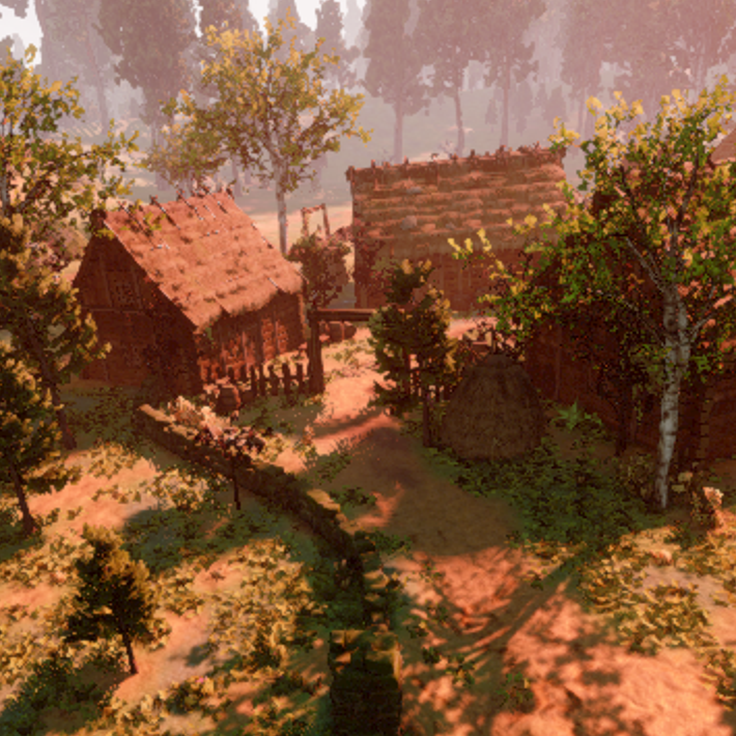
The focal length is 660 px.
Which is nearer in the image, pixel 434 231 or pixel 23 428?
pixel 23 428

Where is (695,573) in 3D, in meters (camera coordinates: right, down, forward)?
(7.44, 4.81, 15.87)

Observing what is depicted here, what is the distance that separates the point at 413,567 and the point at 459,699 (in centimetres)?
413

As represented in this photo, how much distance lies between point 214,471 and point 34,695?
9.67 meters

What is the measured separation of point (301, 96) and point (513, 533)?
107 feet

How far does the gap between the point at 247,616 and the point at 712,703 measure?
31.0ft

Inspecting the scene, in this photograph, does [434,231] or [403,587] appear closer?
[403,587]

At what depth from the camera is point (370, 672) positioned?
10.6m

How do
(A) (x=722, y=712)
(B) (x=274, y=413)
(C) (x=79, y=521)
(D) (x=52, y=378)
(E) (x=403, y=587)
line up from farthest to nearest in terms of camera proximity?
(B) (x=274, y=413)
(D) (x=52, y=378)
(C) (x=79, y=521)
(E) (x=403, y=587)
(A) (x=722, y=712)

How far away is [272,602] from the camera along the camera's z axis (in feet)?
50.6

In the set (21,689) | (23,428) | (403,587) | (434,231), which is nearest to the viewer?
(21,689)

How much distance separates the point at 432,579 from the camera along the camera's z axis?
16398 mm

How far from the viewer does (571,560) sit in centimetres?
1657

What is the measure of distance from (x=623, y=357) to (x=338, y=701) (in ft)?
45.7

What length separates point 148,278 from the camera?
26522mm

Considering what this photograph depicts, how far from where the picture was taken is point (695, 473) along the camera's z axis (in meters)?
18.5

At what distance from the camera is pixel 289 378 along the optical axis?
27965 millimetres

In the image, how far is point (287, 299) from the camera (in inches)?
1325

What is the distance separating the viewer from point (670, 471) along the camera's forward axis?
20.2 meters

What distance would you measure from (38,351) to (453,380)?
14.7m

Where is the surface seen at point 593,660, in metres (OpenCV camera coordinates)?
(4.48, 5.93, 13.45)

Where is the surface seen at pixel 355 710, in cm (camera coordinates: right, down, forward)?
(-24, 585, 1084)
